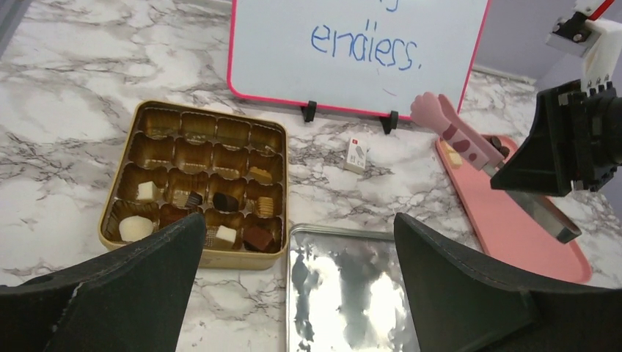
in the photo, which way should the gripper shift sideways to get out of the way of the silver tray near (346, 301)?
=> Left
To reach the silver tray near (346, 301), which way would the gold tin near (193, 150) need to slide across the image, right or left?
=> Right
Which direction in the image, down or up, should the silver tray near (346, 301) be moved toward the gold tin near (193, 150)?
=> Up
